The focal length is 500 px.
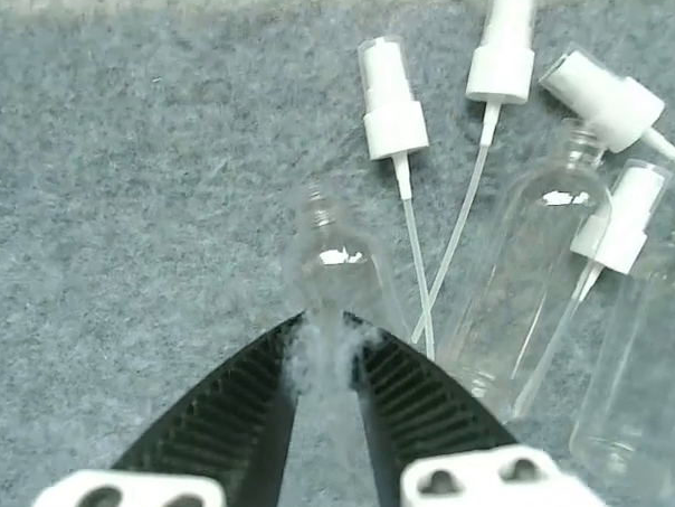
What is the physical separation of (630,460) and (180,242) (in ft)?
0.757

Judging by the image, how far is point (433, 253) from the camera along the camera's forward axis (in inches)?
8.54

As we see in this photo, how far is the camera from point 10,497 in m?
0.247

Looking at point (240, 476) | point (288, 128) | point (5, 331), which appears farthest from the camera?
point (5, 331)

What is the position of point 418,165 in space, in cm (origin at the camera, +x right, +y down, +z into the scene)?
(3.4, -3.7, 20.9)

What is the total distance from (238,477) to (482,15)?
0.188 meters

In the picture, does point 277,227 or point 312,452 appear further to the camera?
point 312,452

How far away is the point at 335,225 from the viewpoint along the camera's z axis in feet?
0.705

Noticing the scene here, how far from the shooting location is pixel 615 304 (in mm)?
221

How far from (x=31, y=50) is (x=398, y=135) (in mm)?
151

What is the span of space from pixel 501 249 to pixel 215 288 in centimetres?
12.5

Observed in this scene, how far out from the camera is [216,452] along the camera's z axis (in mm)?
86

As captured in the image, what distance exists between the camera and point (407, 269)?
219mm

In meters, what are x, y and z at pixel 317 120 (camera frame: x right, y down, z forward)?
(-0.008, -0.054, 0.206)

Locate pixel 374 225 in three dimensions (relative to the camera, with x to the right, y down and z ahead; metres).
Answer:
(0.016, -0.012, 0.215)

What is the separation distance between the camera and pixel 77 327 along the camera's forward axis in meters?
0.227

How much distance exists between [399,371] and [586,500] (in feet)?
0.147

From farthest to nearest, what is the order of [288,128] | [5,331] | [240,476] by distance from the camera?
1. [5,331]
2. [288,128]
3. [240,476]

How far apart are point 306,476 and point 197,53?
19.4cm

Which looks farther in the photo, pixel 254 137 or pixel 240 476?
pixel 254 137

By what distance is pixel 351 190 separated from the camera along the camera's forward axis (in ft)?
0.696

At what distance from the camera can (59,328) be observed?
0.227 m
